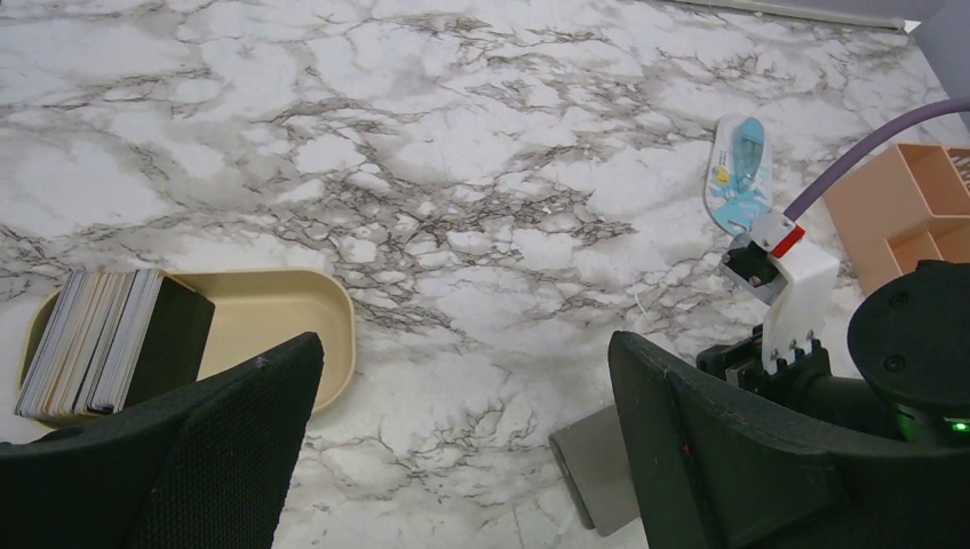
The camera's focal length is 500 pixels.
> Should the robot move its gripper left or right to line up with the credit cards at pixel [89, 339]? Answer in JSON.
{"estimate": "left"}
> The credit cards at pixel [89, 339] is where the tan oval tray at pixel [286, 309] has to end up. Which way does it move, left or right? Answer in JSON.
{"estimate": "left"}
